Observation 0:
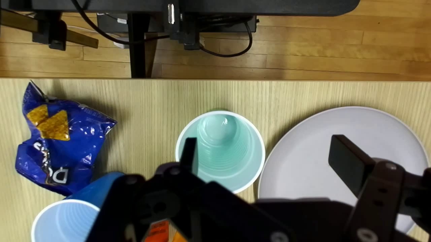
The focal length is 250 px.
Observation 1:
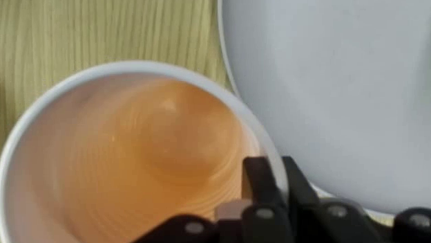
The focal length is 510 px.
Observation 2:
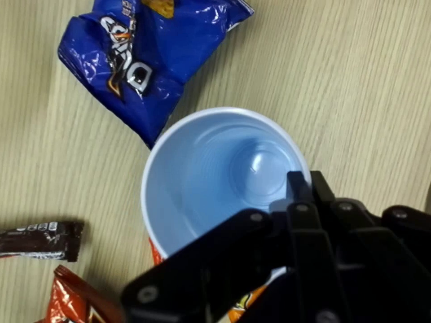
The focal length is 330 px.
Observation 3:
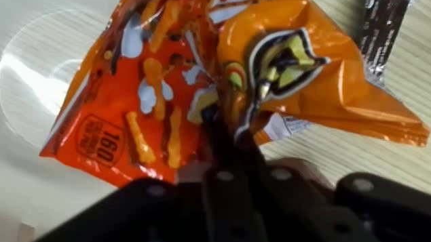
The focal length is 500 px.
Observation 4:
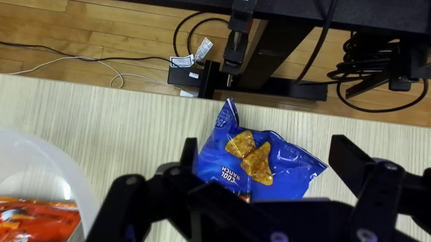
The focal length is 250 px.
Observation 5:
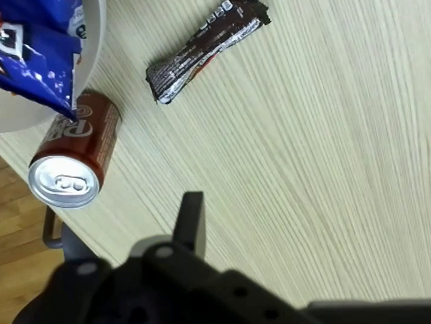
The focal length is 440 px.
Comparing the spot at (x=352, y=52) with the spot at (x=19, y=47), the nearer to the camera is the spot at (x=19, y=47).
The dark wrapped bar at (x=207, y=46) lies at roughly 0.378 meters from the camera.
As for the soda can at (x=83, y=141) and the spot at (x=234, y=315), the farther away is the soda can at (x=83, y=141).
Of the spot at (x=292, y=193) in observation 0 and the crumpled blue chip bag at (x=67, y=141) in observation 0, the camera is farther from the spot at (x=292, y=193) in observation 0.
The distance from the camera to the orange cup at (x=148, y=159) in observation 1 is 0.255 meters.
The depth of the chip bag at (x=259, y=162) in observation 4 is 0.235 meters.
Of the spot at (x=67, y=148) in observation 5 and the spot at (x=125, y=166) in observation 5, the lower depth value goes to the spot at (x=67, y=148) in observation 5.
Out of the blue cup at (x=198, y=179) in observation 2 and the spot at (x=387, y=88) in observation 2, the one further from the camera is the spot at (x=387, y=88) in observation 2.
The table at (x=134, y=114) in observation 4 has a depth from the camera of 0.278 meters.
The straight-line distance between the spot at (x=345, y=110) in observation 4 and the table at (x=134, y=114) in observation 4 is 0.976 meters.
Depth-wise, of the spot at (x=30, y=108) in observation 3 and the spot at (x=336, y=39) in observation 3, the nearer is the spot at (x=336, y=39) in observation 3.
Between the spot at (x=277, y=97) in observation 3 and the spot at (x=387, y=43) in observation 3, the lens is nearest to the spot at (x=277, y=97) in observation 3.
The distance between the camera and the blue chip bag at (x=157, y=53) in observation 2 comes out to 0.260 meters.
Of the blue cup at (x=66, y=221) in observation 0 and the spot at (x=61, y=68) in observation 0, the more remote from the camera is the spot at (x=61, y=68) in observation 0.
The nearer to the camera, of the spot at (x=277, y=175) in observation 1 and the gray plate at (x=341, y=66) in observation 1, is the spot at (x=277, y=175) in observation 1.
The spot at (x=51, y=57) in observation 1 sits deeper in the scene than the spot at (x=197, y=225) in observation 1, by 0.194 meters.
